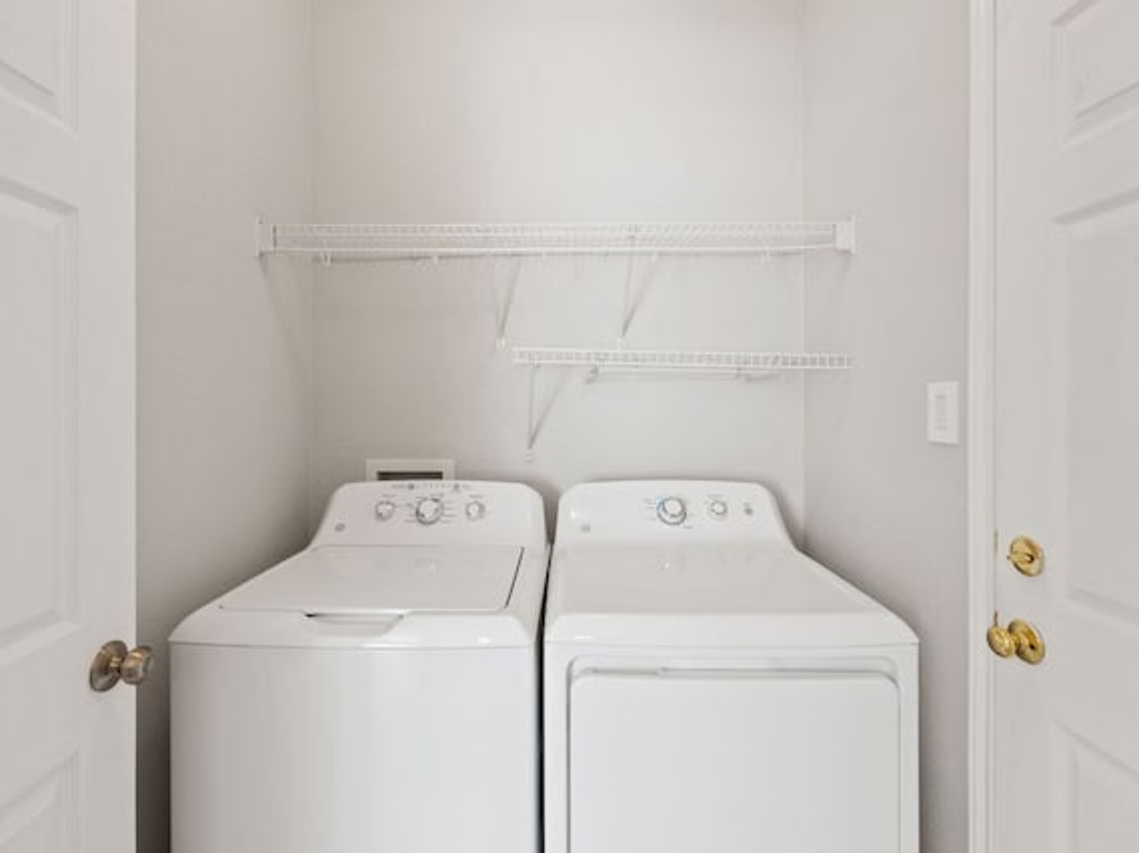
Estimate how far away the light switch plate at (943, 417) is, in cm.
113.1
